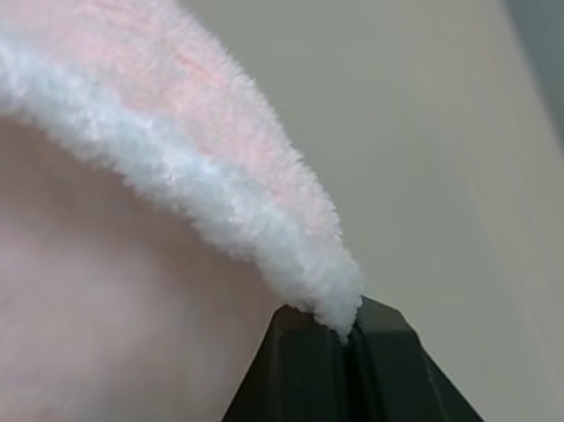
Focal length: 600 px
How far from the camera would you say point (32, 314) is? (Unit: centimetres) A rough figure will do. I'd estimate 10 centimetres.
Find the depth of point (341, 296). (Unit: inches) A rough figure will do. Looks like 3 inches.
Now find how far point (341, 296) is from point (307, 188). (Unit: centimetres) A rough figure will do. approx 2 centimetres
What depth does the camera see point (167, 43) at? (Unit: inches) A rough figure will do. 4 inches, roughly.
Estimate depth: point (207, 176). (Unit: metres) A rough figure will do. It's roughly 0.08 metres from the lens.
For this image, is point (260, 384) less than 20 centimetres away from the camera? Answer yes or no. Yes
